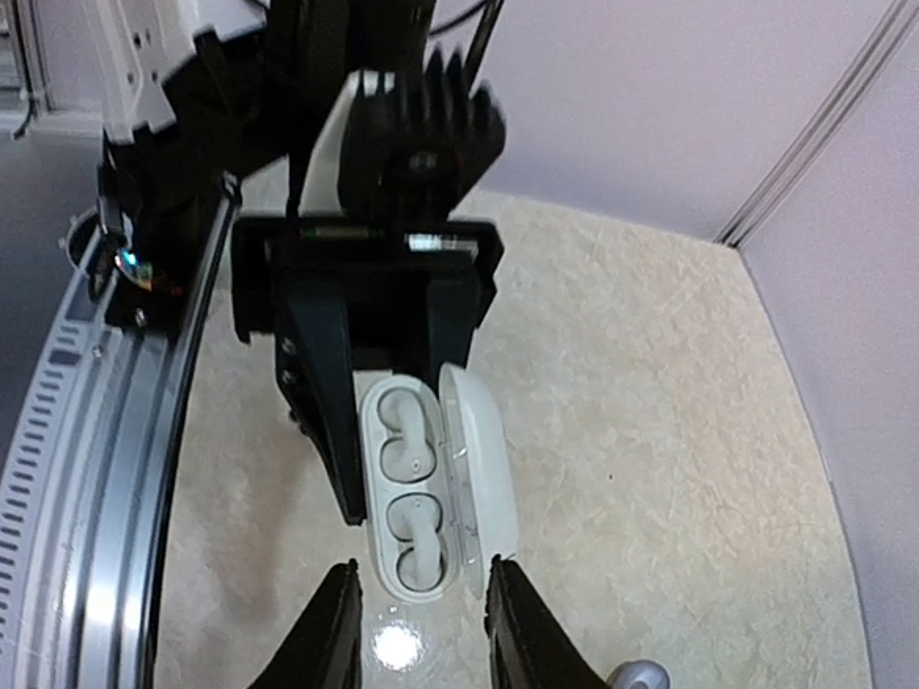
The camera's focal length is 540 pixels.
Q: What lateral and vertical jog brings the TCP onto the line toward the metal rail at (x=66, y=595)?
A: left by 0.240 m; down by 0.206 m
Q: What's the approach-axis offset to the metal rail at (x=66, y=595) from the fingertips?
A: approximately 0.108 m
